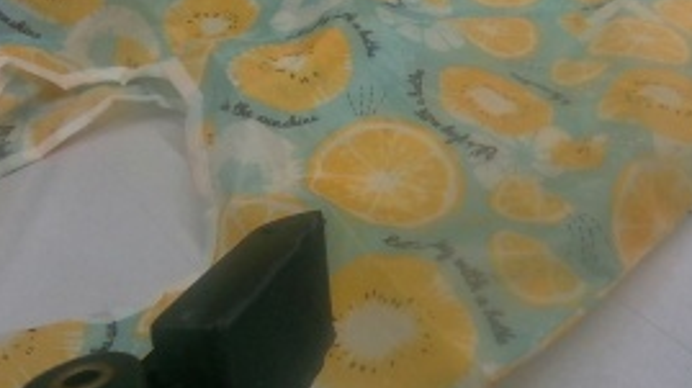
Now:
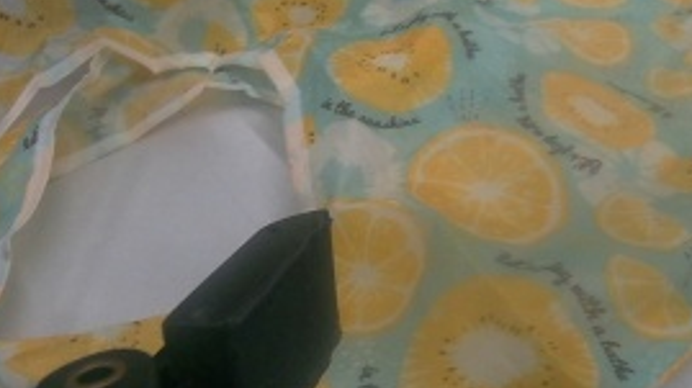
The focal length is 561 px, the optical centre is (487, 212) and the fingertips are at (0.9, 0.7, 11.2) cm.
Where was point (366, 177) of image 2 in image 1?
[264, 175]
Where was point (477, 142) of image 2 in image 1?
[375, 136]
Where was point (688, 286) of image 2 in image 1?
[571, 256]
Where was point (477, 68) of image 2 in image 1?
[376, 65]
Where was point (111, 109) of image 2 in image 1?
[18, 127]
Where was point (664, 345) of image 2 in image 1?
[548, 311]
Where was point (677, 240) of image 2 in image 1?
[562, 213]
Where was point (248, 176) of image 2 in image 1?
[159, 183]
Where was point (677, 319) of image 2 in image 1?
[562, 287]
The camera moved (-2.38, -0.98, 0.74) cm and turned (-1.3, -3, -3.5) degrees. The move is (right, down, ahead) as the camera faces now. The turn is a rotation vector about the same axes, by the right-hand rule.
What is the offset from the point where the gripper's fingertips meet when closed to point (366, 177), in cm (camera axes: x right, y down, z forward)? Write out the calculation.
In image 1: (264, 175)
Lens distortion: small
With the camera's turn undone = (264, 175) rotated by (1.3, 3, 3.5) degrees = (300, 151)
Shift in x = 300 - 366 = -66 px
Pixels from centre = 300 - 487 = -187 px
Depth = (focal length * move right - pixels from centre * move ahead) / shift = (561 * (-2.38) - (-187) * 0.74) / (-66) = (-1335.18 - (-138.38)) / (-66) = -1196.8 / (-66) = 18.1 cm
Right of the camera = (x - centre x) * depth / focal length = (366 - 487) * 18.1 / 561 = -3.9 cm
Down from the camera = (y - centre y) * depth / focal length = (177 - 212) * 18.1 / 561 = -1.1 cm
Offset = (right, down, depth) - fingertips = (-3.9, -1.1, 18.1) - (0.9, 0.7, 11.2) = (-4.8, -1.8, 6.9) cm
Between the fingers? no
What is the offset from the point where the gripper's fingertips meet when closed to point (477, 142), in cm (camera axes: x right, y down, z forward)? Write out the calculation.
In image 1: (375, 136)
Lens distortion: small
With the camera's turn undone = (375, 136) rotated by (1.3, 3, 3.5) degrees = (410, 118)
Shift in x = 410 - 477 = -67 px
Pixels from centre = 410 - 487 = -77 px
Depth = (focal length * move right - pixels from centre * move ahead) / shift = (561 * (-2.38) - (-77) * 0.74) / (-67) = (-1335.18 - (-56.98)) / (-67) = -1278.2 / (-67) = 19.1 cm
Right of the camera = (x - centre x) * depth / focal length = (477 - 487) * 19.1 / 561 = -0.3 cm
Down from the camera = (y - centre y) * depth / focal length = (142 - 212) * 19.1 / 561 = -2.4 cm
Offset = (right, down, depth) - fingertips = (-0.3, -2.4, 19.1) - (0.9, 0.7, 11.2) = (-1.2, -3.1, 7.9) cm
Between the fingers? no
